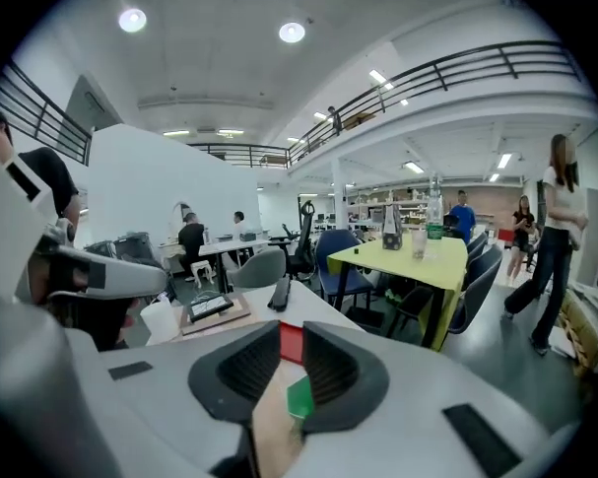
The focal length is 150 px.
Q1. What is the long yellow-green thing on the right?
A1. It is a table with dark legs.

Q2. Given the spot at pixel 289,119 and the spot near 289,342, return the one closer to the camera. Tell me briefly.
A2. The spot near 289,342 is nearer.

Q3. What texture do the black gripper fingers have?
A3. Their inner surfaces have fine ridges.

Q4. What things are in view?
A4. Tables, chairs, people, a bottle, railings, ceiling lights and a gripper.

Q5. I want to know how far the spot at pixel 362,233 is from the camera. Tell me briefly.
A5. Depth: 3.41 m.

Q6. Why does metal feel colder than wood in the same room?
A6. Metal conducts heat away from your skin faster than wood does.

